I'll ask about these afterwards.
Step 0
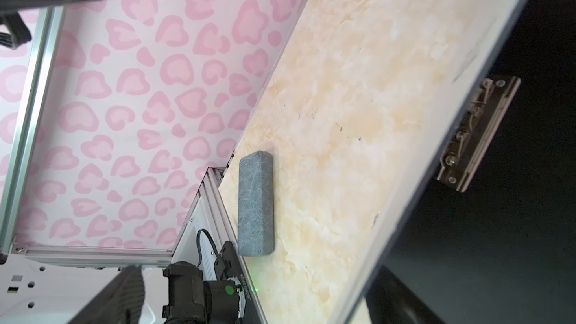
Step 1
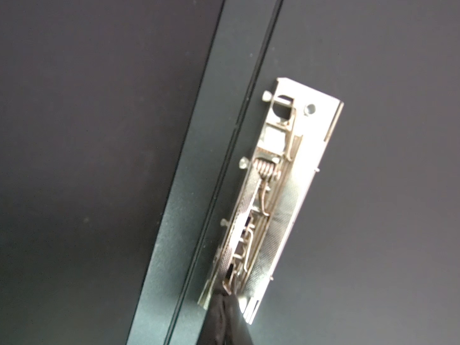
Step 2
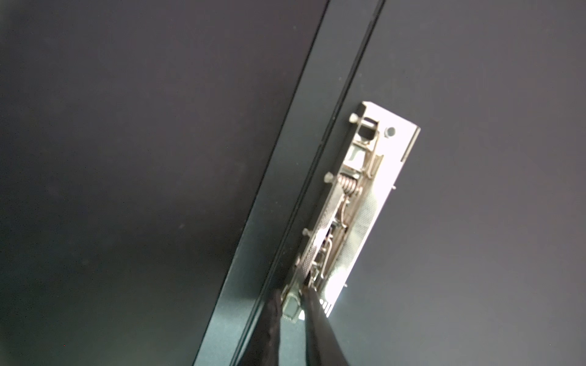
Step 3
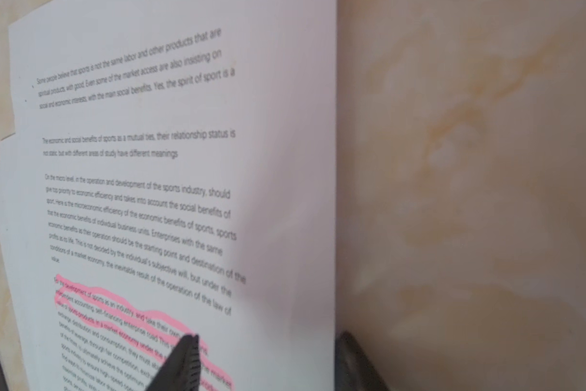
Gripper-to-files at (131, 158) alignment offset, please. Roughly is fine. left by 57 mm; up by 27 mm
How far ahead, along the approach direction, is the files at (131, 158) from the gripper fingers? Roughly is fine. around 68 mm
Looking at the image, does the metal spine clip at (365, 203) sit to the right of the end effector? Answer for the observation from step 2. yep
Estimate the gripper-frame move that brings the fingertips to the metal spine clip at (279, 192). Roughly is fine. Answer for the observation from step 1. right by 24 mm; up by 46 mm; forward by 15 mm
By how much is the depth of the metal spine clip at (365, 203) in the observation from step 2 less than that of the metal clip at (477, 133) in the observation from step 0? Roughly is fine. 145 mm
